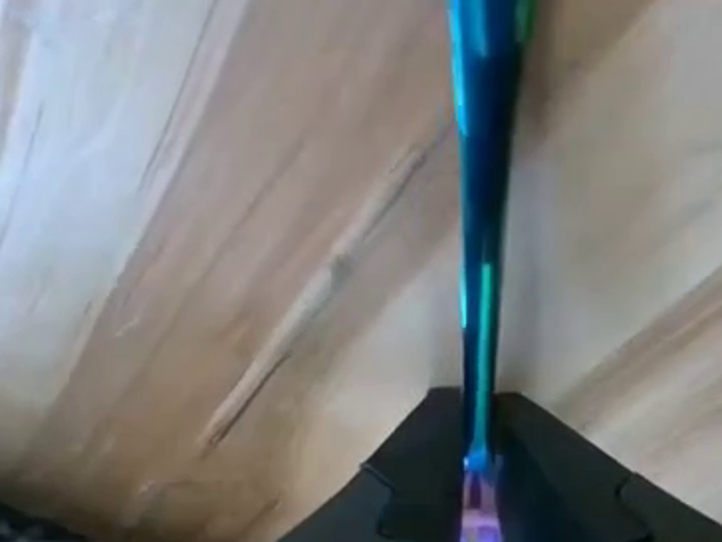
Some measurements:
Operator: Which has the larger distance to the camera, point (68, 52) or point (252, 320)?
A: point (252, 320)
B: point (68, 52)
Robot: A: point (252, 320)
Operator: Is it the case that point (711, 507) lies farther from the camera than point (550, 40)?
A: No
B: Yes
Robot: B: Yes
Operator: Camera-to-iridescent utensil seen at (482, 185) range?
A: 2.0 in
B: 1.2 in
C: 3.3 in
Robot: C: 3.3 in
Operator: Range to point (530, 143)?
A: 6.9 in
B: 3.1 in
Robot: B: 3.1 in
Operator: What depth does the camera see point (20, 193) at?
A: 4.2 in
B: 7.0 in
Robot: A: 4.2 in
